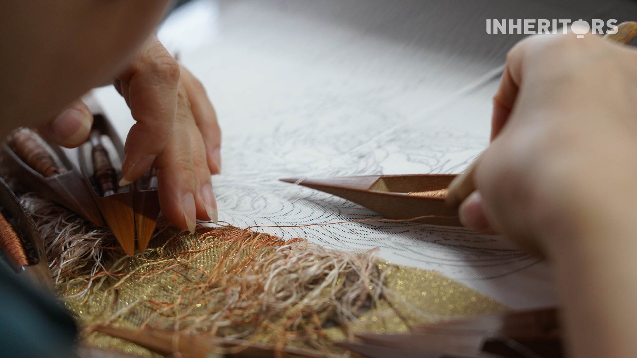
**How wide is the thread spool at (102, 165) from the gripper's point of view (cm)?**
Just about 0.9 cm.

